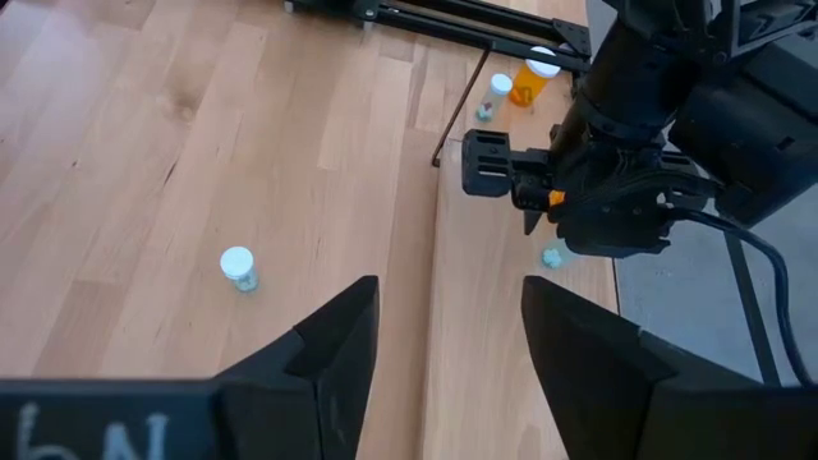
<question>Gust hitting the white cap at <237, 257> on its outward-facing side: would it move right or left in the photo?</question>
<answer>right</answer>
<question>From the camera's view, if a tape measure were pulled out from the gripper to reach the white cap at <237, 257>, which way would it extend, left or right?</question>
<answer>left</answer>
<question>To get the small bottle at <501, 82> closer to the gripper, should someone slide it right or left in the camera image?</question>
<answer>left</answer>
